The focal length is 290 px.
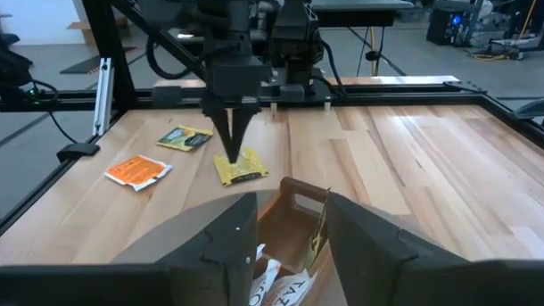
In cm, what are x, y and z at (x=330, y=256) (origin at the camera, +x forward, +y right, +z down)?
(23.8, 4.8, 8.5)

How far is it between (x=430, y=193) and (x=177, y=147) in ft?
1.22

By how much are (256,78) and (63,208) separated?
28.8cm

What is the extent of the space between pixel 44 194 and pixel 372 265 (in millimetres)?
446

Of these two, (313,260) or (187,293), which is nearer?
(187,293)

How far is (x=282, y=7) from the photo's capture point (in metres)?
0.50

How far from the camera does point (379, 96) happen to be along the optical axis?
1.952ft

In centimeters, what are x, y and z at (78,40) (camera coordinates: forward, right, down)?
(439.4, -297.7, -173.2)

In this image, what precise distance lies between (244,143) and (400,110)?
320 mm

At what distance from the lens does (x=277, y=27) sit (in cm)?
50.8

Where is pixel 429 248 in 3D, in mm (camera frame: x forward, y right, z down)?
(66, 36, 22)

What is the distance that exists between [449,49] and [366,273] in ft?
17.02

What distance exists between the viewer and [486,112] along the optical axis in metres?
0.56

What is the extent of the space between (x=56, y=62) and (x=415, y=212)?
15.469 feet

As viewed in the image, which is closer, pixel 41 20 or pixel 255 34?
pixel 255 34

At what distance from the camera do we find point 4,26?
3.92 metres

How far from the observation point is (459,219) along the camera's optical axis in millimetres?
328

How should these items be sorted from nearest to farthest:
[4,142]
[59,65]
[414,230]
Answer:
[414,230]
[4,142]
[59,65]

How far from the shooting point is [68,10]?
4.13 meters

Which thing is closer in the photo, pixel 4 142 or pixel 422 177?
pixel 422 177

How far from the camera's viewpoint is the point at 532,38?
12.820 feet

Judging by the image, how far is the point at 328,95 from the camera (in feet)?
1.91

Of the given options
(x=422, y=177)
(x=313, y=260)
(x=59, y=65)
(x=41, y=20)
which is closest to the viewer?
(x=313, y=260)
